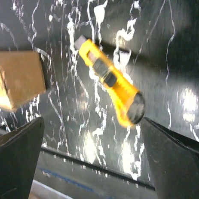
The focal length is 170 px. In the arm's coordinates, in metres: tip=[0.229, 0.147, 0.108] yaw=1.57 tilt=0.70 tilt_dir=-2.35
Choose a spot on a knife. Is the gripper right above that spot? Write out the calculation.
Knife: at (112, 81)
Going straight down, the gripper lands at: (129, 88)
Gap right in the picture ≈ -0.004 m
Gap up in the picture ≈ 0.022 m
Picture right, in the arm's axes = (cos(yaw), sin(yaw)) = (cos(1.57), sin(1.57)) = (0.001, 1.000)
Picture up, in the arm's axes = (-sin(yaw), cos(yaw)) = (-1.000, 0.001)
Move = gap right × picture right + gap up × picture up = -0.004 × (0.001, 1.000) + 0.022 × (-1.000, 0.001) = (-0.022, -0.004) m
New position = tip + move = (0.229, 0.147) + (-0.022, -0.004) = (0.207, 0.143) m
Distance to move = √((-0.022)² + (-0.004)²) = 0.022 m
Lined up (within 0.02 m)? 0.022 ≥ 0.02, so no
